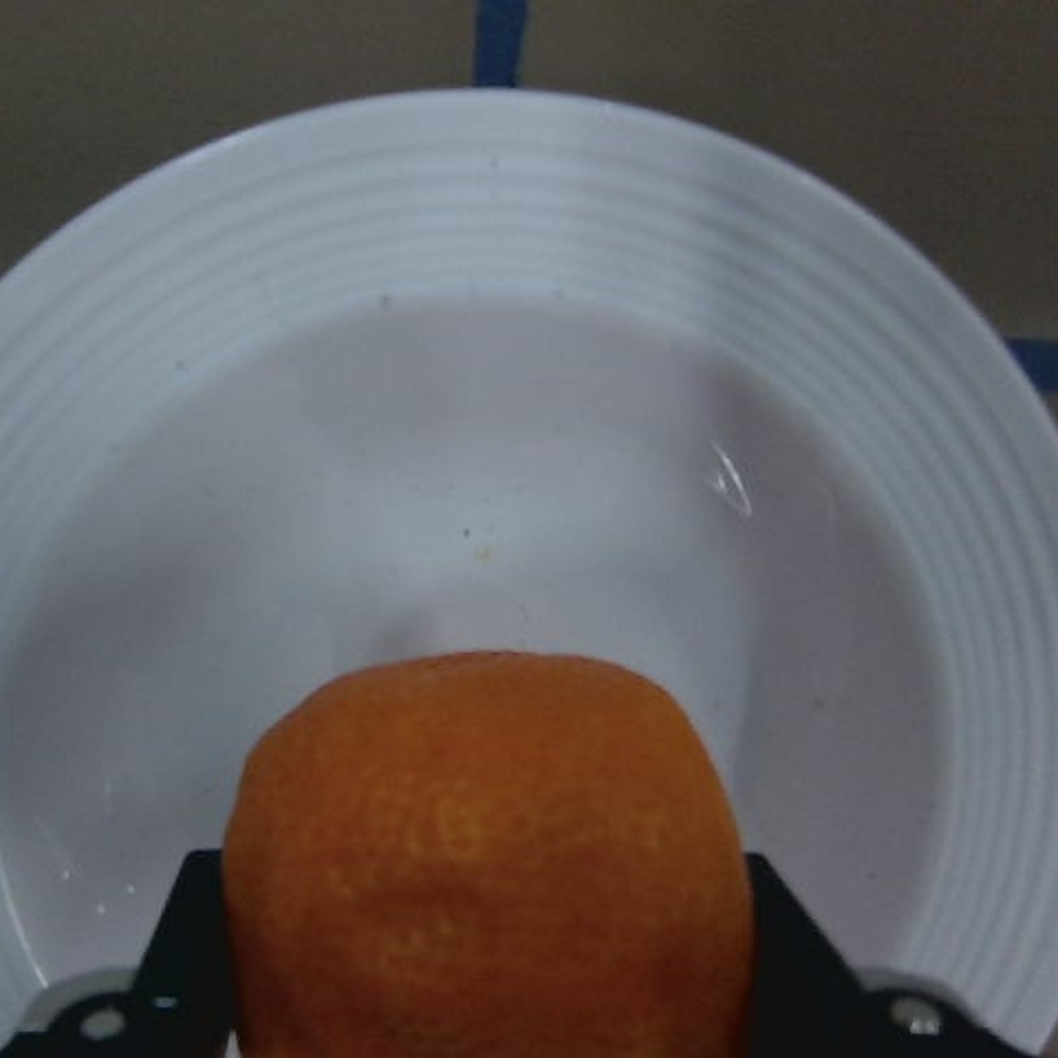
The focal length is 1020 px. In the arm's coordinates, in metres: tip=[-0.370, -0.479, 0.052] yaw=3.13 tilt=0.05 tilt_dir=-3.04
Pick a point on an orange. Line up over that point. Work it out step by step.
Orange: pixel (483, 860)
Where the gripper would land: (468, 898)
Gap right in the picture: about 0.000 m
Gap up in the picture: about 0.016 m
Picture right, in the arm's axes = (cos(yaw), sin(yaw)) = (cos(3.13), sin(3.13)) = (-1.000, 0.012)
Picture up, in the arm's axes = (-sin(yaw), cos(yaw)) = (-0.012, -1.000)
Move = gap right * picture right + gap up * picture up = 0.000 * (-1.000, 0.012) + 0.016 * (-0.012, -1.000) = (0.000, -0.016) m
Goal = tip + move = (-0.370, -0.479) + (0.000, -0.016) = (-0.370, -0.495) m
Distance to move = sqrt(0.000^2 + (-0.016)^2) = 0.016 m
Already lined up (within 0.02 m)? 0.016 < 0.02, so yes
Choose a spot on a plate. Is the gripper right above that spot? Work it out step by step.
Plate: pixel (424, 373)
Where the gripper would land: (468, 898)
Gap right in the picture: about -0.003 m
Gap up in the picture: about 0.084 m
Picture right, in the arm's axes = (cos(yaw), sin(yaw)) = (cos(3.13), sin(3.13)) = (-1.000, 0.012)
Picture up, in the arm's axes = (-sin(yaw), cos(yaw)) = (-0.012, -1.000)
Move = gap right * picture right + gap up * picture up = -0.003 * (-1.000, 0.012) + 0.084 * (-0.012, -1.000) = (0.002, -0.084) m
Goal = tip + move = (-0.370, -0.479) + (0.002, -0.084) = (-0.368, -0.563) m
Distance to move = sqrt(0.002^2 + (-0.084)^2) = 0.084 m
Lined up (within 0.02 m)? 0.084 >= 0.02, so no
